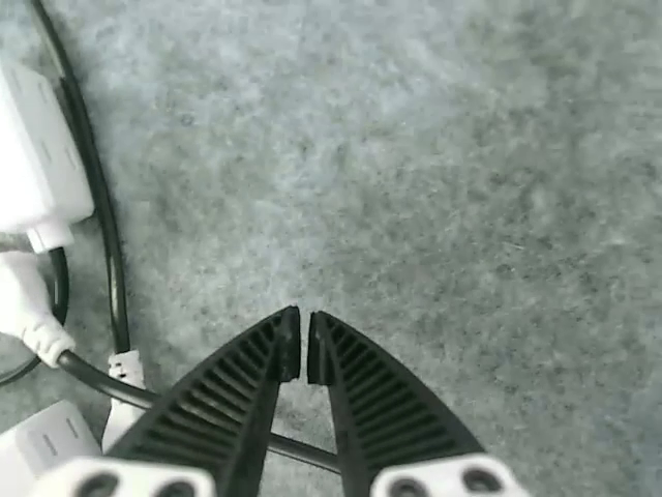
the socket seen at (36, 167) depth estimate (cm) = 12.9
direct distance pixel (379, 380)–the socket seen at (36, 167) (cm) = 10.9
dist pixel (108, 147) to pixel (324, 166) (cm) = 7.2
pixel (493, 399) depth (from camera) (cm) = 14.1
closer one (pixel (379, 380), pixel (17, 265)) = pixel (379, 380)
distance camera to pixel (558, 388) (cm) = 13.9
